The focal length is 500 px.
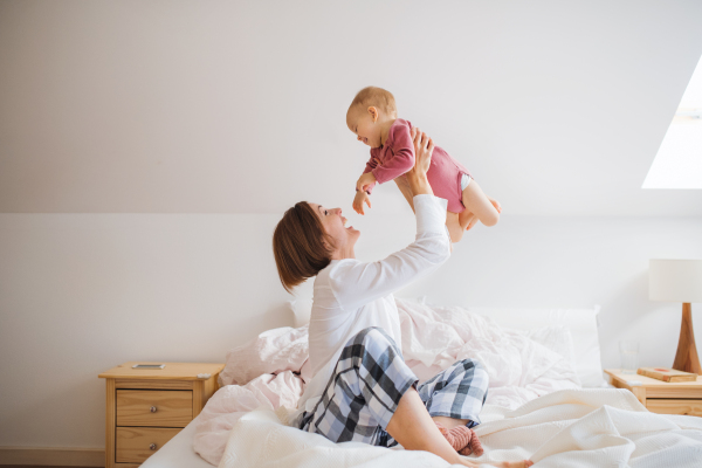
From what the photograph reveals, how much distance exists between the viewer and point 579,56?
227cm

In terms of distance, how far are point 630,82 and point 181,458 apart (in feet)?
7.97

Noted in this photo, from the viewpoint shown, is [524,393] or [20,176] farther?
[20,176]

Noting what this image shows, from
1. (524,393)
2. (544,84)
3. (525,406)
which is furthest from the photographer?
(544,84)

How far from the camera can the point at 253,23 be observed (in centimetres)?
221

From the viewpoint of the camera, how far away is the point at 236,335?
2910 millimetres

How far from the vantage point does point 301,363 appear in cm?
215

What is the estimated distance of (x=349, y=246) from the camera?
1.53 m

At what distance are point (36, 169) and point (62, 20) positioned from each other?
92 cm

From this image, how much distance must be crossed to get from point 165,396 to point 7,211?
155 centimetres

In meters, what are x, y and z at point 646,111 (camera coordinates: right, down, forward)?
(1.44, -0.60, 2.46)

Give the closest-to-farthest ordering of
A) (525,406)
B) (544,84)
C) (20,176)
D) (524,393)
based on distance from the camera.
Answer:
(525,406)
(524,393)
(544,84)
(20,176)

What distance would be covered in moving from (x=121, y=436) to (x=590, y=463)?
7.34 feet

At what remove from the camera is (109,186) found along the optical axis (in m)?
2.83

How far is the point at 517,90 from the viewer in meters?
2.39

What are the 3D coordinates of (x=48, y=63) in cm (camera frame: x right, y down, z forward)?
(-144, -81, 239)

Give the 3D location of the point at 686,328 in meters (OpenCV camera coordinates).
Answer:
(1.73, 0.49, 2.59)

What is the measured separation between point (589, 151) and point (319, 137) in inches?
55.4

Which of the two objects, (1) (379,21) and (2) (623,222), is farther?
(2) (623,222)

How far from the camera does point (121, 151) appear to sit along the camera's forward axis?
8.80 ft

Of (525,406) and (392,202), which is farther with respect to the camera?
(392,202)

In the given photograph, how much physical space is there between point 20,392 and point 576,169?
11.1 ft

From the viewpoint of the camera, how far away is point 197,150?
2.67m
